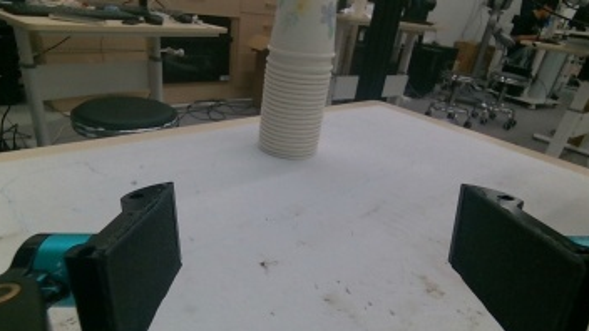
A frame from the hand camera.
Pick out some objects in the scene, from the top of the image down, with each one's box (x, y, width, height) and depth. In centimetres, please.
1. stack of paper cups: [259, 0, 77, 159], 36.8 cm
2. white desk: [331, 13, 106, 92], 229.9 cm
3. office chair: [470, 30, 59, 100], 340.6 cm
4. cardboard box: [248, 35, 21, 72], 252.9 cm
5. cardboard box: [32, 35, 114, 18], 178.0 cm
6. cardboard box: [453, 42, 42, 33], 385.4 cm
7. cardboard box: [40, 50, 107, 62], 183.6 cm
8. office chair: [425, 72, 50, 57], 344.9 cm
9. black round stool: [70, 95, 107, 44], 110.1 cm

